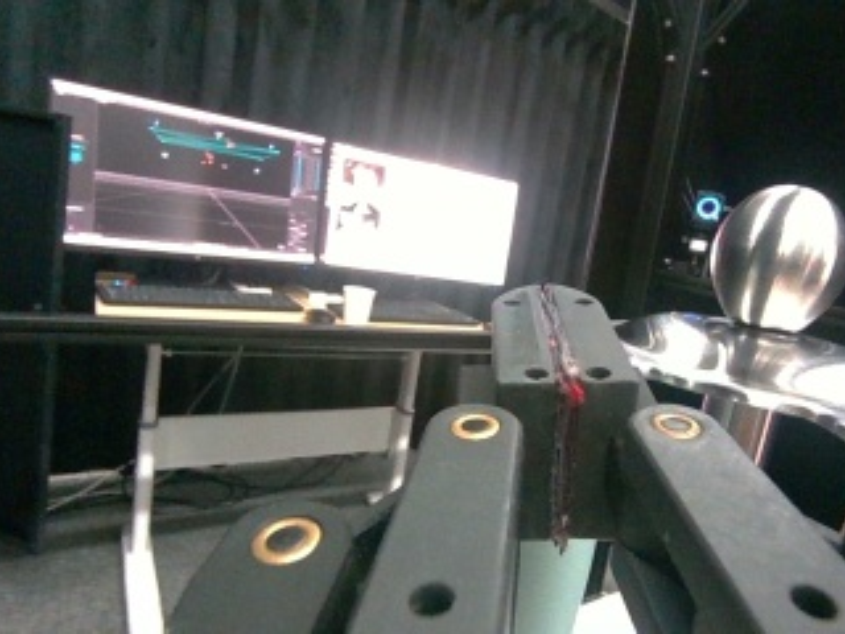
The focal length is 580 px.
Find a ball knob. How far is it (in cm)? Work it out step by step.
Position in the image: (782, 257)
Edge pixels: (764, 325), (799, 187)
Size in the image = sqrt((799 - 764)**2 + (325 - 187)**2) = 142 px
Actual size ~ 3.4 cm
Distance from the camera = focal length * actual size / size in the image = 580 * 3.4 / 142 = 13.9 cm
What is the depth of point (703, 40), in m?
1.454
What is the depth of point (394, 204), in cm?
167.8
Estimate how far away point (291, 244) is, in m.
1.547
